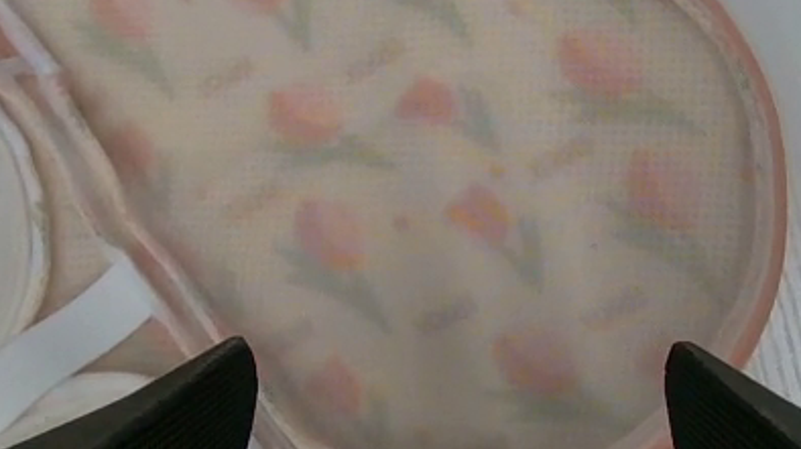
The lateral shift required before the jaws line up with the small white tag seen at (116, 305) is 11.7 centimetres left.
The gripper's remaining advance to be level with the small white tag seen at (116, 305) is 8.0 centimetres.
